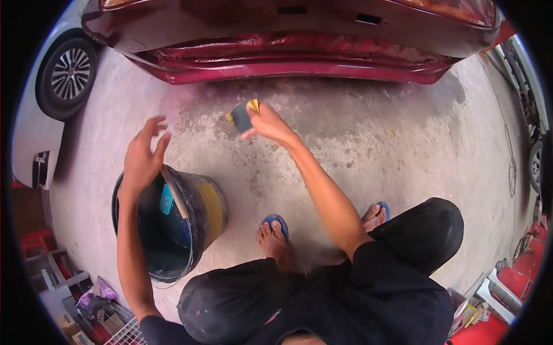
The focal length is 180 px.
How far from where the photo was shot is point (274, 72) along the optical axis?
42.8 cm

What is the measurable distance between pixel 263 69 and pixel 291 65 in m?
0.079

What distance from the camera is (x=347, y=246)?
13.44 inches

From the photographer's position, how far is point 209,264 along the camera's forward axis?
2.107 feet

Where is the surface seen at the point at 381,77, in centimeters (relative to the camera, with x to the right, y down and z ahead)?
(30.6, -30.1, 41.6)

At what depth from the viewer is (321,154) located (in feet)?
2.072

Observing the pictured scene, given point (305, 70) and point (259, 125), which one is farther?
point (305, 70)

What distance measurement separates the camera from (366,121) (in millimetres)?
620

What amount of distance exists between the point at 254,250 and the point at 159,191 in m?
0.419

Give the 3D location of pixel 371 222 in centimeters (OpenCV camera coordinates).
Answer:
(32.9, 17.0, 57.2)

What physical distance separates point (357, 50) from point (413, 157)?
21.10 inches

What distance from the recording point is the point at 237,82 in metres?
0.641

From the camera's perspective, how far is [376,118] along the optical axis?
0.619m

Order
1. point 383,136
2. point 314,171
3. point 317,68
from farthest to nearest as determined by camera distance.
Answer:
point 383,136 → point 317,68 → point 314,171

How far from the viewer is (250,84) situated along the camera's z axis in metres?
0.641

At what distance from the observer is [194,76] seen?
442mm

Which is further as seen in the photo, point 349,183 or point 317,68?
point 349,183

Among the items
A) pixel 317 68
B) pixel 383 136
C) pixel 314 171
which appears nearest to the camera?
pixel 314 171

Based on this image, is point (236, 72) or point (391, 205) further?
point (391, 205)

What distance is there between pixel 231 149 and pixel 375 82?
671mm

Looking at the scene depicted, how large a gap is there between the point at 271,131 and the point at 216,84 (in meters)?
0.496

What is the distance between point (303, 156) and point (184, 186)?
25.9cm

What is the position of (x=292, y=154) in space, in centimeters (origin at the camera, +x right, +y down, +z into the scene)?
(2.1, -4.2, 34.4)
